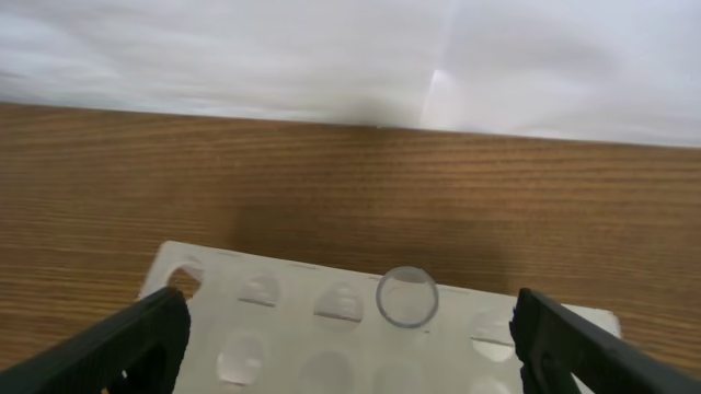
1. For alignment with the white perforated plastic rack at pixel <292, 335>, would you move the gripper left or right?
left
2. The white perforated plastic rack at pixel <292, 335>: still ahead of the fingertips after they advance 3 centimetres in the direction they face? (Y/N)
N.
